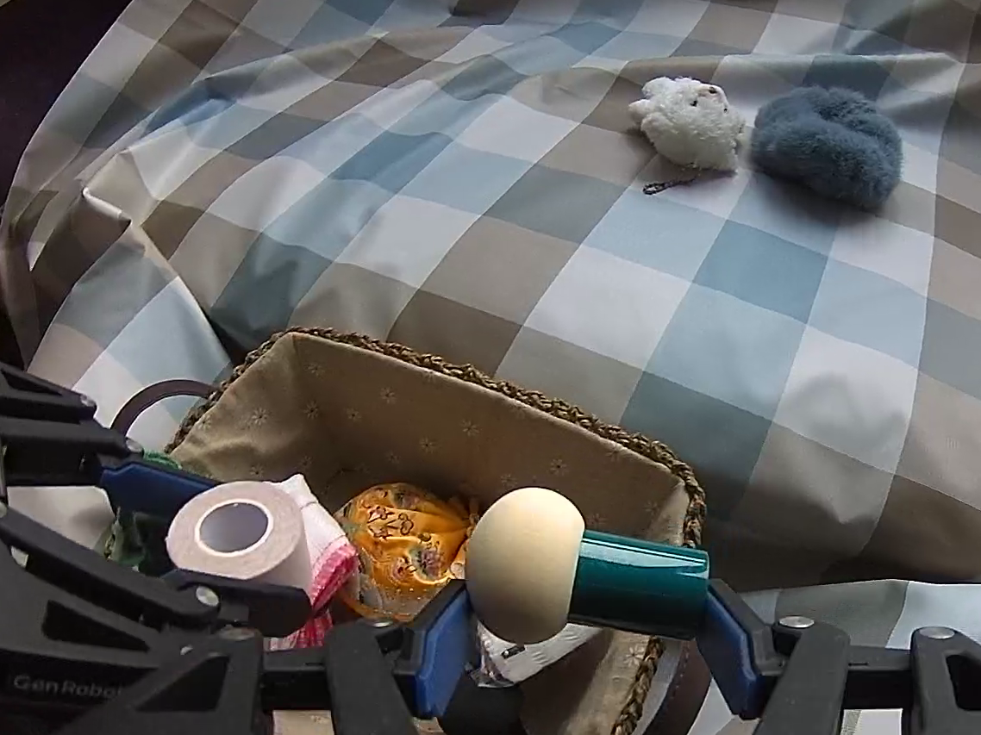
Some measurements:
Name the smaller of the two real objects: the fluffy blue scrunchie near (823, 139) or the teal handle near (632, 586).

teal handle

To reach the teal handle near (632, 586), which way would the fluffy blue scrunchie near (823, 139) need to slide across the image, right or left?

left

Would you say the fluffy blue scrunchie near (823, 139) is farther from the viewer than the teal handle near (632, 586), or closer to the viewer?

farther

To get to the white plush bear near (690, 120), what vertical direction in the photo does the teal handle near (632, 586) need to move in?

up

Given the location of the white plush bear near (690, 120), what camera-frame translation (left/right, up/down, forward/back) would bring the fluffy blue scrunchie near (823, 139) to it? Give it in mm. Roughly is fine. Use signs: + is right and up and forward.

(-77, +15, +18)

